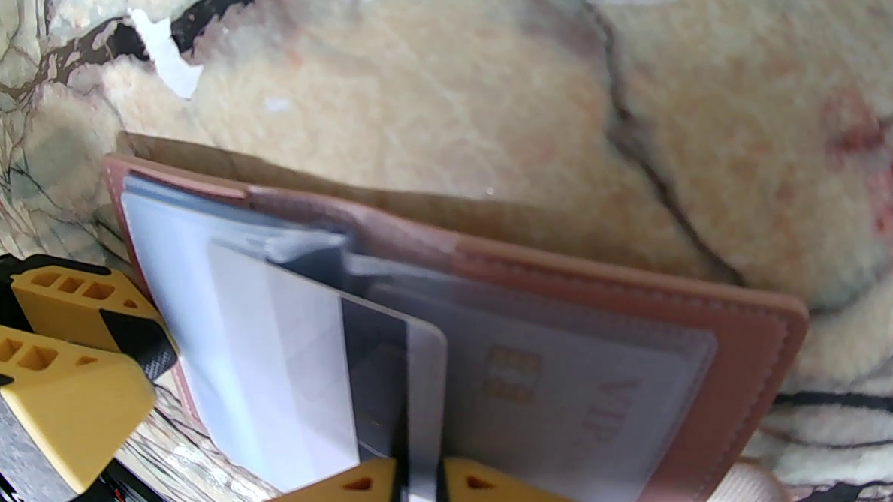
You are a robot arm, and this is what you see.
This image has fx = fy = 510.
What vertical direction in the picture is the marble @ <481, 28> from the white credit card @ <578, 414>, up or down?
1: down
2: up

2

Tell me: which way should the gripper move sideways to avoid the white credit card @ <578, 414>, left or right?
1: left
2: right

1

